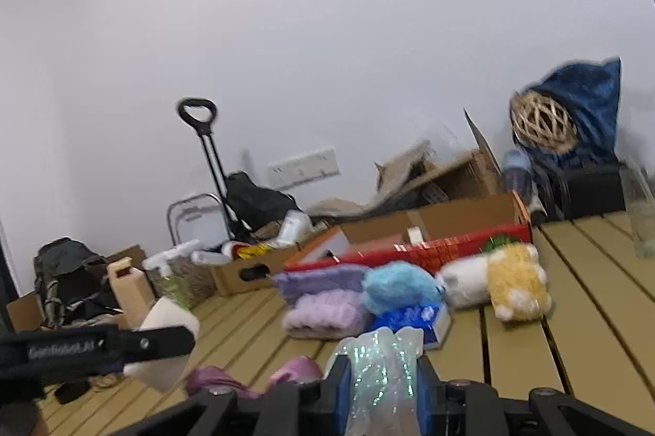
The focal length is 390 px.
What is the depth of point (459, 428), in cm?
9.5
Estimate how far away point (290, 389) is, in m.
0.094
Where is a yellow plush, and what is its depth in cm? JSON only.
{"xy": [519, 293], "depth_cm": 33.7}
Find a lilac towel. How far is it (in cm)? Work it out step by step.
Location: (333, 314)
Endpoints: (326, 291), (326, 339)
Span in the image = 339 - 291 = 48 px
Real span ≈ 5.5 cm
Depth = focal length * real span / span in the image = 390 * 5.5 / 48 = 44.7 cm
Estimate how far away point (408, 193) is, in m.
0.731
